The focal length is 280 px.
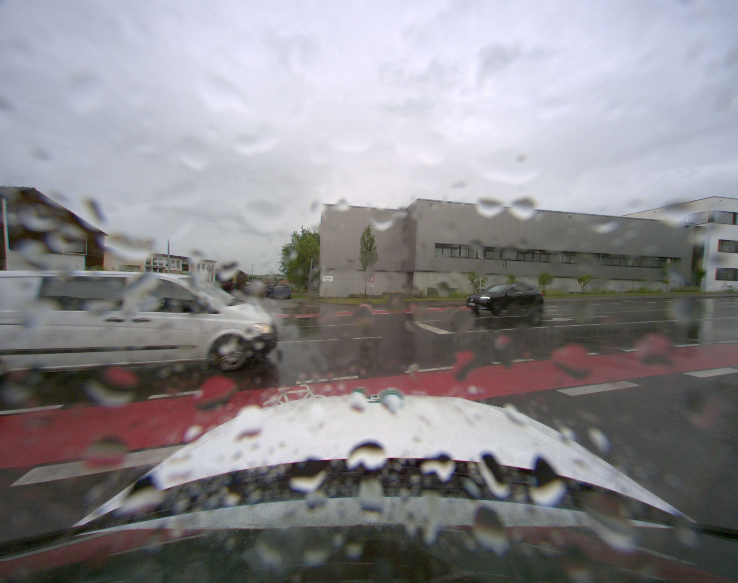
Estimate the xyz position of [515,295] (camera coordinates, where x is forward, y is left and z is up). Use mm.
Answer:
(14793, -7585, -312)

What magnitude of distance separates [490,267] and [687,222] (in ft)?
89.8

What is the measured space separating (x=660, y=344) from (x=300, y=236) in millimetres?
78101

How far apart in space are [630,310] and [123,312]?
2227 cm

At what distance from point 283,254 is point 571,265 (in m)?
66.3

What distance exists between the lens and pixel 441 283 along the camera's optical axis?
2984cm

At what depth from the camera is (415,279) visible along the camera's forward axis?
96.4 ft

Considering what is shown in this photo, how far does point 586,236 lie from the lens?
1277 inches

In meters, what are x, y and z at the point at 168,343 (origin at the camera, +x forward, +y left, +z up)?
(4.80, 3.57, -0.92)

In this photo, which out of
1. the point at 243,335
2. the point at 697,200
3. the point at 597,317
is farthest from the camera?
the point at 697,200

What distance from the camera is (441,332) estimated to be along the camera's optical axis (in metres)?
9.08

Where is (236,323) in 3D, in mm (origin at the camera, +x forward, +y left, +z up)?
(5670, 2831, -681)

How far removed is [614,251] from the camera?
109 feet

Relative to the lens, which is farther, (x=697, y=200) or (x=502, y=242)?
(x=697, y=200)

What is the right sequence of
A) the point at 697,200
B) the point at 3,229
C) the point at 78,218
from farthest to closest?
the point at 697,200, the point at 78,218, the point at 3,229

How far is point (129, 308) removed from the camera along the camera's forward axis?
4.62 metres

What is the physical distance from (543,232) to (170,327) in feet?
117

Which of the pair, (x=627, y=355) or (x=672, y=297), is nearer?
(x=627, y=355)

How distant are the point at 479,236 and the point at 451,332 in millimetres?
24026

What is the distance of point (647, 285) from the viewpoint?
103ft

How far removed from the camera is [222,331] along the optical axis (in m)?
5.27

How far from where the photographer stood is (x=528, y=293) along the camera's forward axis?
48.8 feet

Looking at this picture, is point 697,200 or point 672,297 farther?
point 697,200
